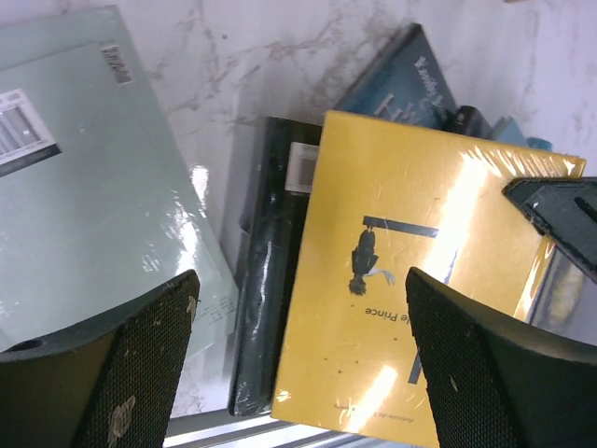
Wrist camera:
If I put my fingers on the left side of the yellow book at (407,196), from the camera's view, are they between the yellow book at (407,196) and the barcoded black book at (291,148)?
yes

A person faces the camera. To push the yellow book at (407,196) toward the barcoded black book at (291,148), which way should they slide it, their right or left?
right

